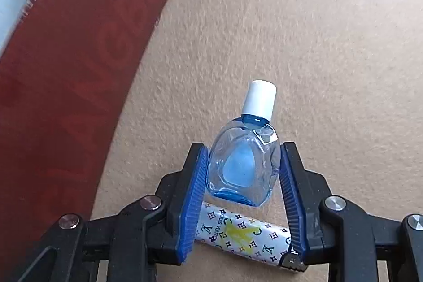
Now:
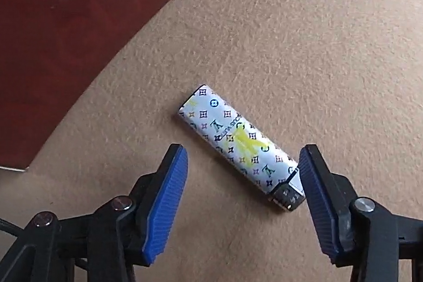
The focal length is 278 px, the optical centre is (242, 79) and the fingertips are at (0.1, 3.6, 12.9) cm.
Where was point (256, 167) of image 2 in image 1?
[256, 250]
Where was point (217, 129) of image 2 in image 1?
[209, 231]
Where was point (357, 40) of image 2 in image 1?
[310, 80]
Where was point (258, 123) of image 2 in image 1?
[242, 213]
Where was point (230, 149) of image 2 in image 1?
[228, 244]
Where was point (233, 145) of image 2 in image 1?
[228, 240]
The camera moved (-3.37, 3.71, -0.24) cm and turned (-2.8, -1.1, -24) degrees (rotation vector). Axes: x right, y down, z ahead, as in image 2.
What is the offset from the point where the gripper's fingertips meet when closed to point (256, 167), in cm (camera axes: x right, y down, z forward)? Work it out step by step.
In image 1: (256, 250)
Lens distortion: too large to triangulate
Estimated depth: about 13.5 cm
Right of the camera = (x - centre x) * depth / focal length = (256 - 242) * 13.5 / 278 = 0.7 cm
Down from the camera = (y - centre y) * depth / focal length = (167 - 79) * 13.5 / 278 = 4.3 cm
Offset = (right, down, depth) - fingertips = (0.7, 4.3, 13.5) - (0.1, 3.6, 12.9) = (0.6, 0.7, 0.6) cm
Between the fingers? yes
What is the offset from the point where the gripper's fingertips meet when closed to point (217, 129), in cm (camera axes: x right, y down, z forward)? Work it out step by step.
In image 1: (209, 231)
Lens distortion: too large to triangulate
Estimated depth: about 14.1 cm
Right of the camera = (x - centre x) * depth / focal length = (217 - 242) * 14.1 / 278 = -1.3 cm
Down from the camera = (y - centre y) * depth / focal length = (129 - 79) * 14.1 / 278 = 2.5 cm
Offset = (right, down, depth) - fingertips = (-1.3, 2.5, 14.1) - (0.1, 3.6, 12.9) = (-1.4, -1.1, 1.2) cm
Between the fingers? maybe
